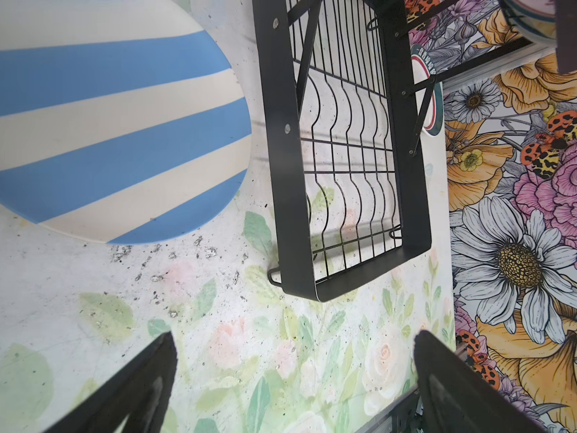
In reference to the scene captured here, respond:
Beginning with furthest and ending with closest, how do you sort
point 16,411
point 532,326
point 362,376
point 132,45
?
point 532,326 > point 362,376 > point 132,45 > point 16,411

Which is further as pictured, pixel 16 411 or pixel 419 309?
pixel 419 309

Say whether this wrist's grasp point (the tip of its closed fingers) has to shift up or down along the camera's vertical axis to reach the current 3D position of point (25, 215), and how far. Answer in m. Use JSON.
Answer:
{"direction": "up", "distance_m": 0.049}

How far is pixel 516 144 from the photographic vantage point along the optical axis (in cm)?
61.6

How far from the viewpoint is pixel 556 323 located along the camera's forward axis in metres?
0.547

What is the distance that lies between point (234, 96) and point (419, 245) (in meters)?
0.357

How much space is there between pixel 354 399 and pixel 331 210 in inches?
10.19

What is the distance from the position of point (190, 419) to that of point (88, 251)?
6.18 inches

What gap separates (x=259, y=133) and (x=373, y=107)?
9.04 inches

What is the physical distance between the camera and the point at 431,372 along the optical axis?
0.280 feet

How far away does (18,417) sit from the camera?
0.518ft

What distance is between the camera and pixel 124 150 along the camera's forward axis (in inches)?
7.73

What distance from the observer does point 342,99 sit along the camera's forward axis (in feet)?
1.203

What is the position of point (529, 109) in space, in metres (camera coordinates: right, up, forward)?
(0.626, 0.260, 0.600)

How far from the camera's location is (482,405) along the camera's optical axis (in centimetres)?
6.4

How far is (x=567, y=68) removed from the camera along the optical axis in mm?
249

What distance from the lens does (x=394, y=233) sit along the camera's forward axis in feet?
1.379

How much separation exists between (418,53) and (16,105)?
26.93 inches

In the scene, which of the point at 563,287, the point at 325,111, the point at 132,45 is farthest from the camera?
the point at 563,287

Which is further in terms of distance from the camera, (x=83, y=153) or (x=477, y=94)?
(x=477, y=94)

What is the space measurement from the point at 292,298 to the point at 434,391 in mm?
219

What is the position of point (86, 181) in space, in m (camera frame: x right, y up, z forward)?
(-0.145, 0.024, 0.179)

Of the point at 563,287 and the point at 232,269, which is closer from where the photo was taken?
the point at 232,269

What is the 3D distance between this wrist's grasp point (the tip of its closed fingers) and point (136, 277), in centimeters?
16.1

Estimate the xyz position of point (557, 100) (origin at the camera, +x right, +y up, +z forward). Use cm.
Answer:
(65.6, 26.5, 56.0)

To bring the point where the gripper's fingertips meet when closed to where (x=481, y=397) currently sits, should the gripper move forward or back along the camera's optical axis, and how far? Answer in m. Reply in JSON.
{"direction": "back", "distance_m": 0.031}

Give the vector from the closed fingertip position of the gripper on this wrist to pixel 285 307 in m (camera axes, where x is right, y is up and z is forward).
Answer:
(-0.006, -0.051, 0.192)
